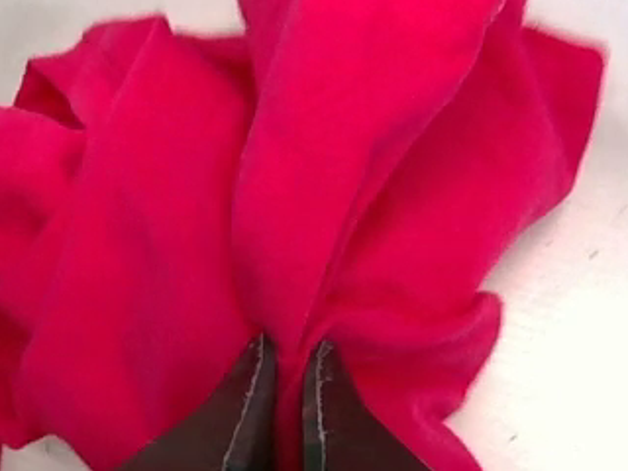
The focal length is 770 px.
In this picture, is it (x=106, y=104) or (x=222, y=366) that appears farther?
(x=106, y=104)

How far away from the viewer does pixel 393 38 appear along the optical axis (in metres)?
0.16

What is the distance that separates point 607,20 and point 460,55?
0.12 m

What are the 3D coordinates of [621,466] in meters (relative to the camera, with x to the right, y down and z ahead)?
(0.091, 0.068, 0.222)

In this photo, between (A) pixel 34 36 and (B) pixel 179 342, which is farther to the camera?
(A) pixel 34 36

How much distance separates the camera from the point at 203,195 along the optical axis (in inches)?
6.93

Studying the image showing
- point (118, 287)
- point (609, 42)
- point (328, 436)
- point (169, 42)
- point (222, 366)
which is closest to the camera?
point (328, 436)

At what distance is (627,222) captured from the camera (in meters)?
0.24

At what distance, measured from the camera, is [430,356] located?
0.17 m

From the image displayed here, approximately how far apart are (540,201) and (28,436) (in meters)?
0.17

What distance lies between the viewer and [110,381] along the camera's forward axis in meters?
0.17

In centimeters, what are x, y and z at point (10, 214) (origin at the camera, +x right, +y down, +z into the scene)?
(-7.9, -0.5, 20.0)

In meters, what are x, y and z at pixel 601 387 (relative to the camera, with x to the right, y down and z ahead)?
(0.087, 0.046, 0.228)

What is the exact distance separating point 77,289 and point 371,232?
0.07 meters

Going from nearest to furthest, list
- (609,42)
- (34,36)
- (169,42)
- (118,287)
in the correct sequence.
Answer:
(118,287) → (169,42) → (609,42) → (34,36)

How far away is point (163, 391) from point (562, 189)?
13.4cm

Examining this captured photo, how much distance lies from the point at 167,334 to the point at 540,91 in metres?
0.12

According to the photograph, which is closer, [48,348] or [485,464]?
[48,348]

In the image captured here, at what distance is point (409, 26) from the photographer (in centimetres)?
15.9

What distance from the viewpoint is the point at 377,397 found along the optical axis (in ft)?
0.51

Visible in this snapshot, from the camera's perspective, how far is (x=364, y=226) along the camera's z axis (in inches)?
6.49

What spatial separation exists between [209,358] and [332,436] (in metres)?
0.06

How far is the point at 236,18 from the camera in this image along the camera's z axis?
279 millimetres
